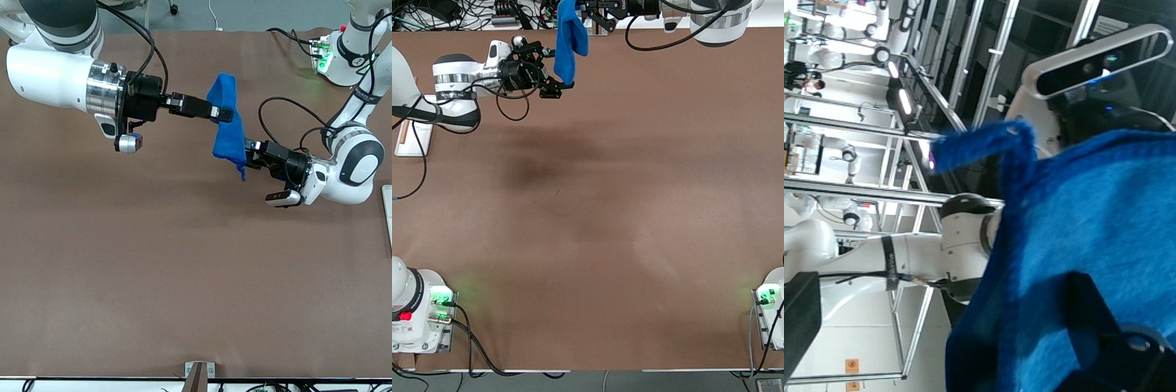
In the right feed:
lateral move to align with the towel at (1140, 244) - right by 6.9 cm
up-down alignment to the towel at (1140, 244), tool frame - up by 2.7 cm
